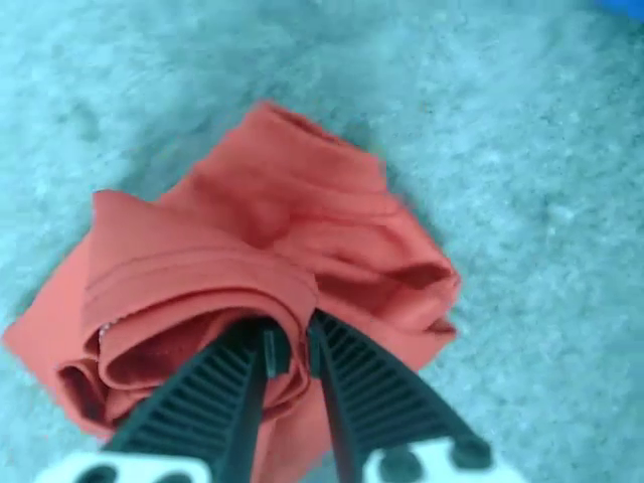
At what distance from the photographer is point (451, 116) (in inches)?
7.68

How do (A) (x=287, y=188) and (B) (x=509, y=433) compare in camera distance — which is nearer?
(A) (x=287, y=188)

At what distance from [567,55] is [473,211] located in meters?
0.075

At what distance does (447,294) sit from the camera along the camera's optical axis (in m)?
0.173

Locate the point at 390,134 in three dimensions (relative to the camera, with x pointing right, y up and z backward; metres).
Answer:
(0.030, 0.047, -0.196)

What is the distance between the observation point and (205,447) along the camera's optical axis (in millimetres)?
82

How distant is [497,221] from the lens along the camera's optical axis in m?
0.201

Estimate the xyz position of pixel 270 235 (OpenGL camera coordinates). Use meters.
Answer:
(-0.019, 0.003, -0.170)

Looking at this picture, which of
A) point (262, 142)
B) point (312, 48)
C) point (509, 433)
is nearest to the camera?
point (262, 142)

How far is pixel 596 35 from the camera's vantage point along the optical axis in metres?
0.190

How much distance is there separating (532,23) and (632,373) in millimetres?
163

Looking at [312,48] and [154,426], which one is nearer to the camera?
[154,426]

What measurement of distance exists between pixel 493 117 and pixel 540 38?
0.037m

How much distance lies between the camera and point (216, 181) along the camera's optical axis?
0.557ft

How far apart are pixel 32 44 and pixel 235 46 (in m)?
0.087

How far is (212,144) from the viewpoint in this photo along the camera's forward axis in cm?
19.8

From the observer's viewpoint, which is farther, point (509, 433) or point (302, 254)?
point (509, 433)

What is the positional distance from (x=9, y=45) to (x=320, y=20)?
5.25 inches

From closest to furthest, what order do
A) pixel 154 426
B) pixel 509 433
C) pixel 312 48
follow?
pixel 154 426
pixel 312 48
pixel 509 433

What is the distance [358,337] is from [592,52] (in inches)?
6.54

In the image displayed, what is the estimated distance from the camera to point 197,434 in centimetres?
8.4

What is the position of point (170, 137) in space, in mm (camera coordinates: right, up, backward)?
(-65, 46, -198)

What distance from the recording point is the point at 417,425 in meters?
0.084
